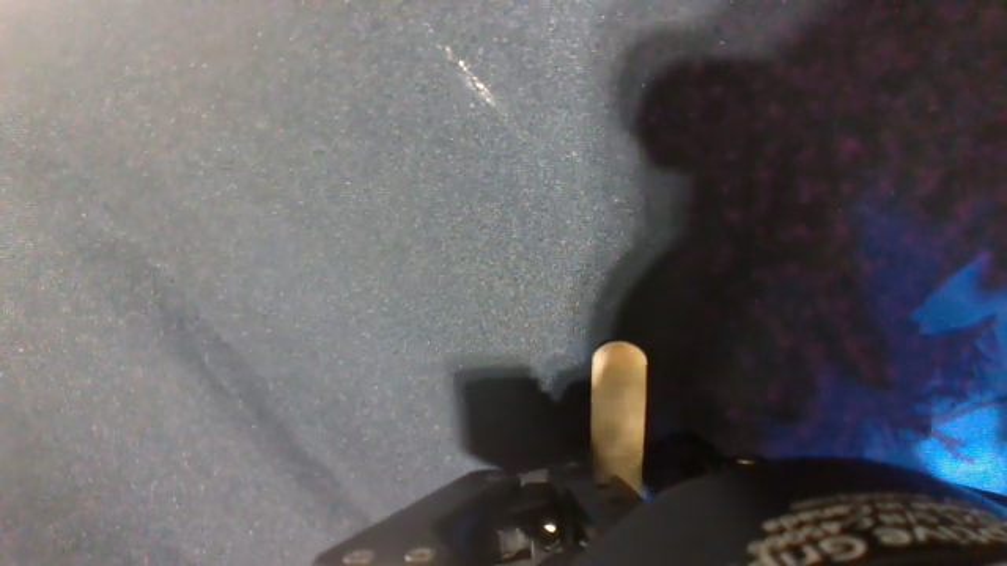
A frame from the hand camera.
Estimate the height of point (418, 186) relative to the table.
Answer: approximately 0.0 cm
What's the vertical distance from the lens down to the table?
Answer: approximately 19.1 cm
